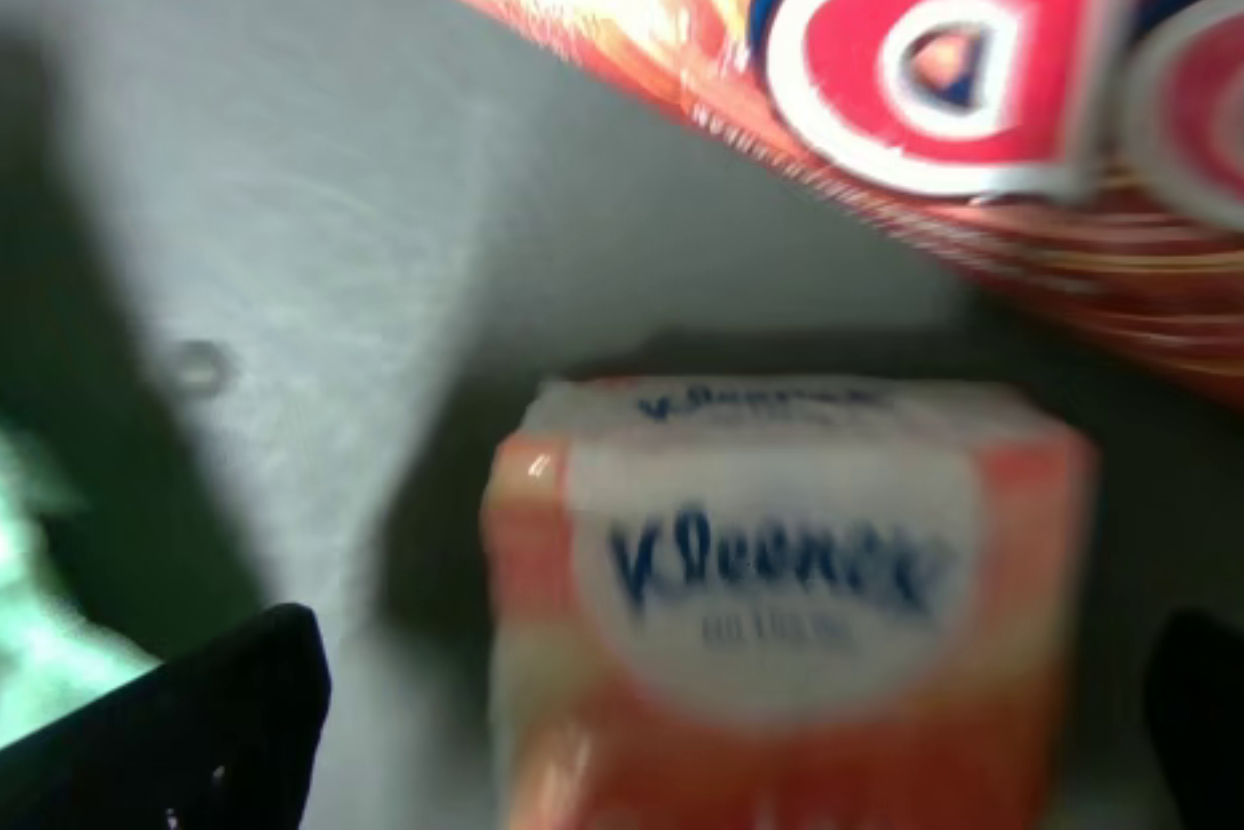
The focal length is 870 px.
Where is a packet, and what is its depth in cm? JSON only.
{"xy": [786, 545], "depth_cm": 7.4}
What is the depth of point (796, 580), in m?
0.074
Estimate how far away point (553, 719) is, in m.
0.076
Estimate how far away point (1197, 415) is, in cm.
10.1
